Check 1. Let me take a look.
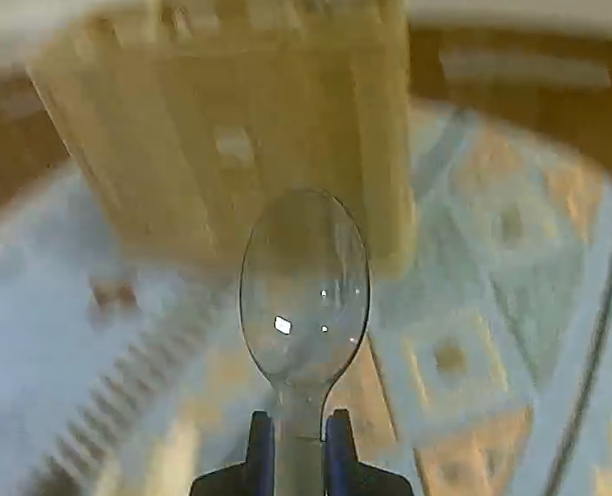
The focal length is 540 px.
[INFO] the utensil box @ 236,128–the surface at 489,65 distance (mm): 277
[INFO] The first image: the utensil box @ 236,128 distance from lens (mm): 239
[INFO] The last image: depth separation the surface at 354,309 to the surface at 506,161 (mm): 192
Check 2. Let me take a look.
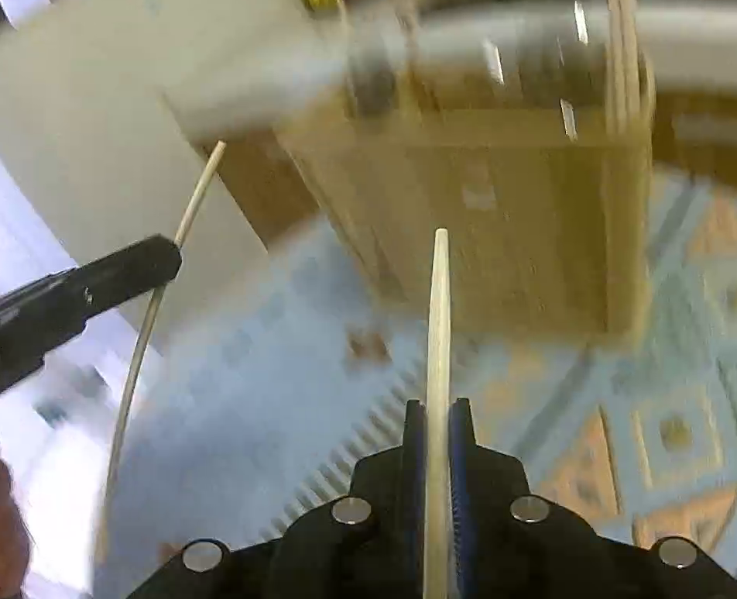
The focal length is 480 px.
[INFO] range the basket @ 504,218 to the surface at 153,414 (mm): 324
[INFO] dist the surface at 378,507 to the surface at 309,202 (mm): 614
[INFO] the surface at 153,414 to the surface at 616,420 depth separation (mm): 152
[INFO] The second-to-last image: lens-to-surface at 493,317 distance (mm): 267
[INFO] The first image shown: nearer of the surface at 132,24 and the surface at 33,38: surface at 132,24
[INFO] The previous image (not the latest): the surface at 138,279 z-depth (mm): 327
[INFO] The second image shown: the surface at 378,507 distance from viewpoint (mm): 81
